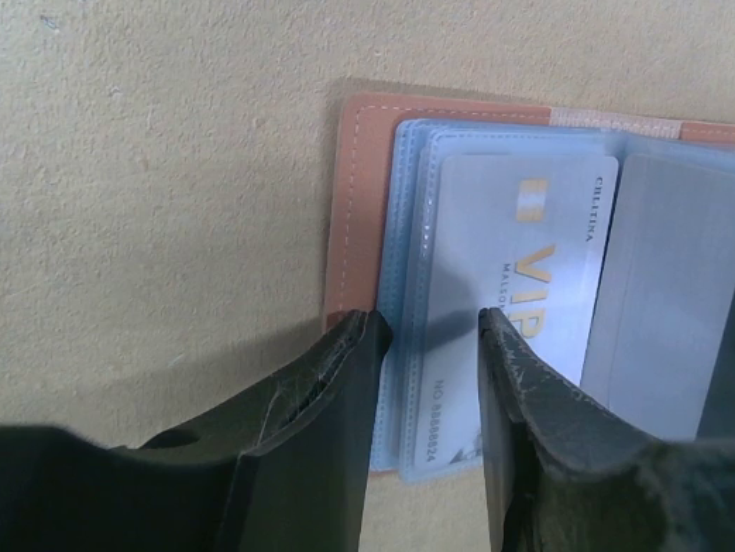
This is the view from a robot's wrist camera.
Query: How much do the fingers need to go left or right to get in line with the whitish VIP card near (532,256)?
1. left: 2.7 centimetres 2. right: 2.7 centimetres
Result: 2
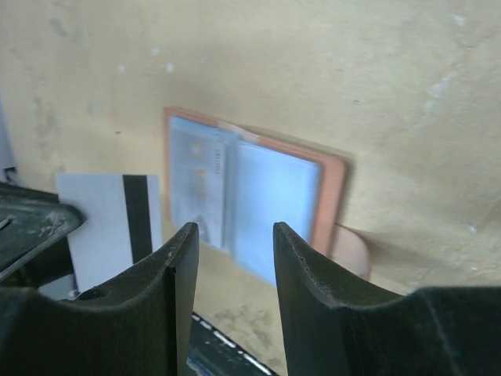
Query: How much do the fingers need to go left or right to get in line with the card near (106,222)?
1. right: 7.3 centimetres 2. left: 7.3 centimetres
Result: 2
